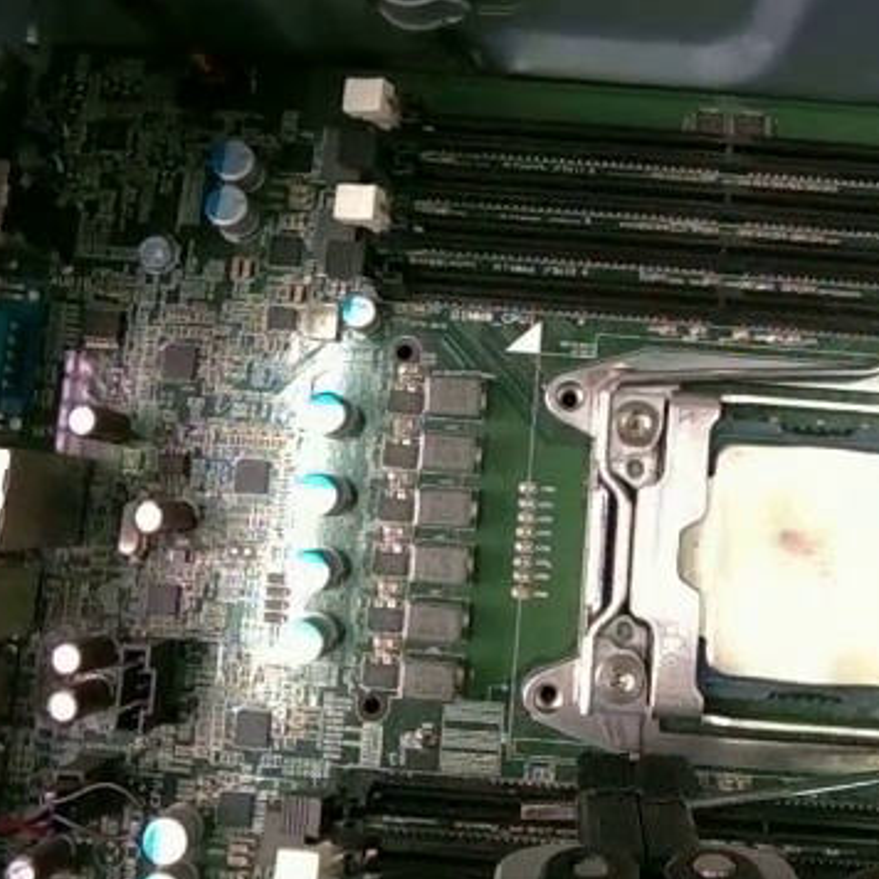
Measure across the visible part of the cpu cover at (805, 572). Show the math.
True size ≈ 7.0 cm
Edge pixels: (799, 748), (813, 368)
Size in the image = √((813 - 799)² + (748 - 368)²) = 380 px
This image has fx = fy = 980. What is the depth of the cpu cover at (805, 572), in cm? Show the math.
Depth = focal length × true size / size in the image = 980 × 7.0 / 380 = 18.1 cm
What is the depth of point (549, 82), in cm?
19.5
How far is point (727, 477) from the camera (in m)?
0.178
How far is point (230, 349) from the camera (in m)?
0.188
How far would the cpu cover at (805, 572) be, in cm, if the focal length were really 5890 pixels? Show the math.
Depth = focal length × true size / size in the image = 5890 × 7.0 / 380 = 108.5 cm
